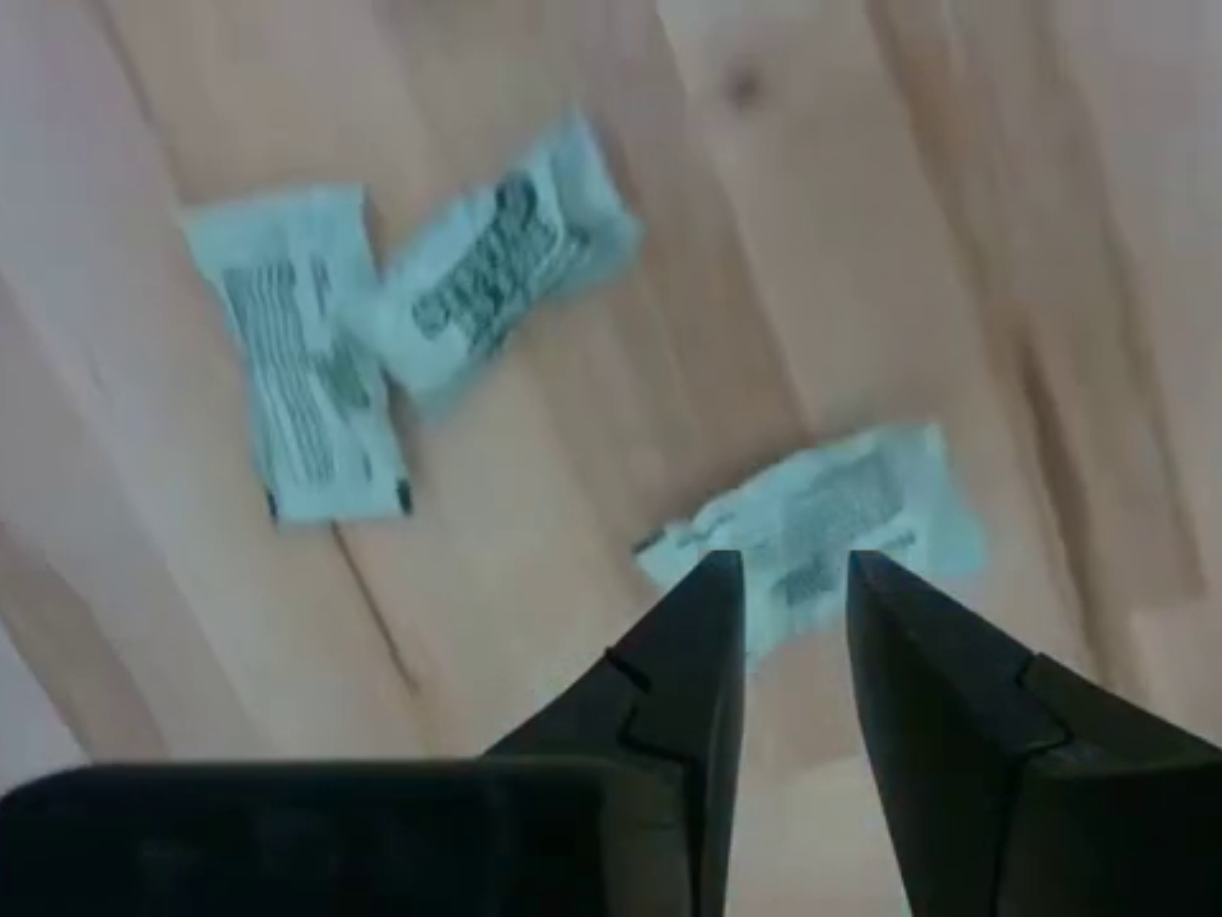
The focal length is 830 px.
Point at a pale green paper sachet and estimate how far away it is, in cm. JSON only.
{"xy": [276, 245], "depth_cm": 14.5}
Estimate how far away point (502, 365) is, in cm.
14.9
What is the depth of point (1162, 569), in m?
0.146
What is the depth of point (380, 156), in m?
0.141
